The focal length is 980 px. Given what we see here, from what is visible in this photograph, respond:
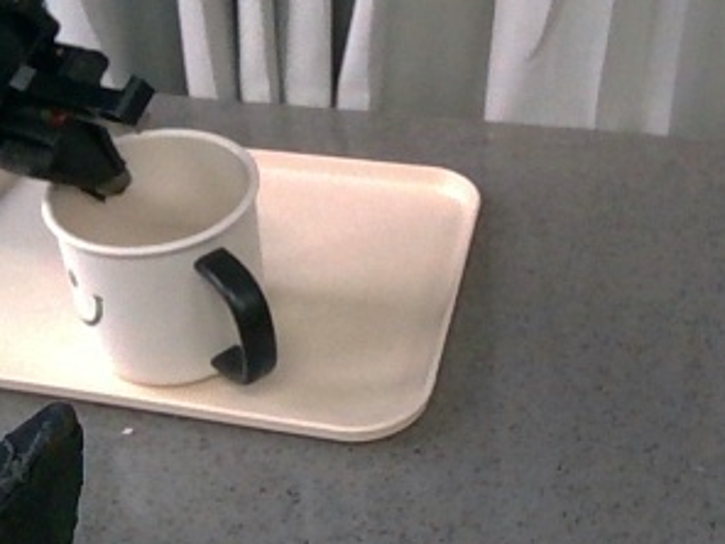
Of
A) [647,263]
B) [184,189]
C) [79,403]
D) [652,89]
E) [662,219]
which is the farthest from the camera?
[652,89]

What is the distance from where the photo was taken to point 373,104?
2.275ft

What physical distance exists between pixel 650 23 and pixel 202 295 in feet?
1.161

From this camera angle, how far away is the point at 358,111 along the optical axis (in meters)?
0.698

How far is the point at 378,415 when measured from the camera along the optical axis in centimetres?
44.1

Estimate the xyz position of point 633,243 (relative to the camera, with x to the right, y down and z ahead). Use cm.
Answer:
(15.4, -1.6, 54.8)

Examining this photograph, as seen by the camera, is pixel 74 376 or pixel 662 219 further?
pixel 662 219

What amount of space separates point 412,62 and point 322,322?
0.254 meters

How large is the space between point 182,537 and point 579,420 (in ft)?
0.581

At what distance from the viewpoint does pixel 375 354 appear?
475mm

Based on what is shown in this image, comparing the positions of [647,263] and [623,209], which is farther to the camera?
[623,209]

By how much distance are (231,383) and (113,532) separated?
91 millimetres

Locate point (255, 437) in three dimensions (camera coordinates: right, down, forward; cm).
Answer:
(-4.6, 7.2, 43.6)

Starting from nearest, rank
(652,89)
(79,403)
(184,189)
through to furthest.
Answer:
(79,403)
(184,189)
(652,89)

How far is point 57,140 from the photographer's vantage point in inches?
15.95

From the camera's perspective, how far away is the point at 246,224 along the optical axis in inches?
16.65

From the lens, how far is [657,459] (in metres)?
0.415

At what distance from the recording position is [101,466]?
424 millimetres

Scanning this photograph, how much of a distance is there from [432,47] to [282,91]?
0.117 m

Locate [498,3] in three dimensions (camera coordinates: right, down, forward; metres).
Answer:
(0.087, -0.172, 0.614)

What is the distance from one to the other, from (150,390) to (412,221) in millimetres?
190

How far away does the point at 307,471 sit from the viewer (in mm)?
418

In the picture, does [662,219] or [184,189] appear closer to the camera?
[184,189]
